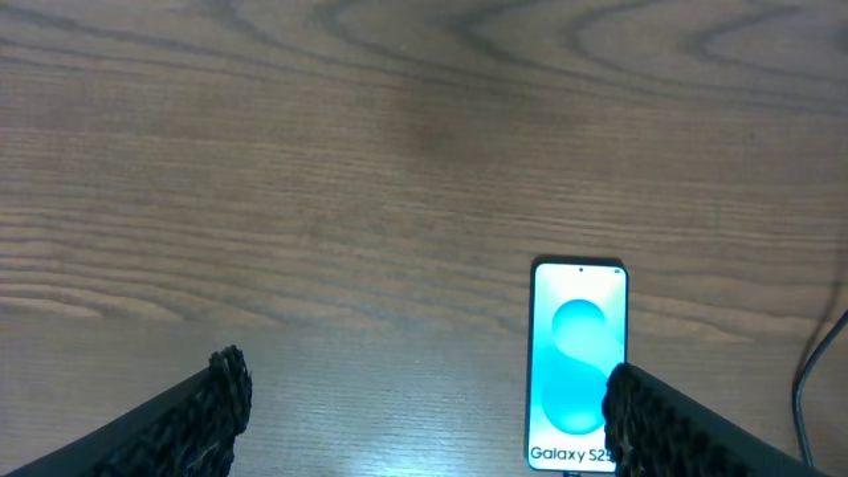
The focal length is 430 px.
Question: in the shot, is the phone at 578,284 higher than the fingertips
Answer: yes

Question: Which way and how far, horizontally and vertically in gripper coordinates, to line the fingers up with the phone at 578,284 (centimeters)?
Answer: right: 11.7 cm; down: 10.5 cm

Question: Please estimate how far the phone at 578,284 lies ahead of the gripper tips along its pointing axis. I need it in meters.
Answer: 0.212 m

